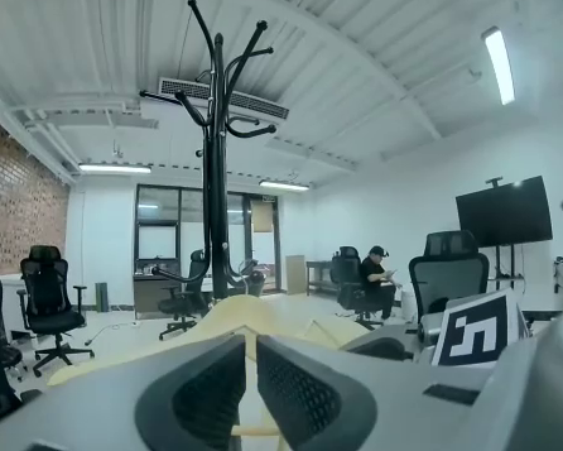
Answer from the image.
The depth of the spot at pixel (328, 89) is 259.2 cm.
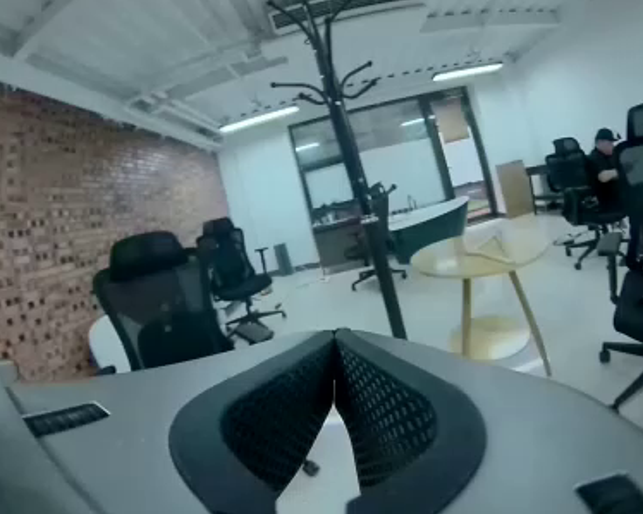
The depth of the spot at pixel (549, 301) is 209.9 cm.
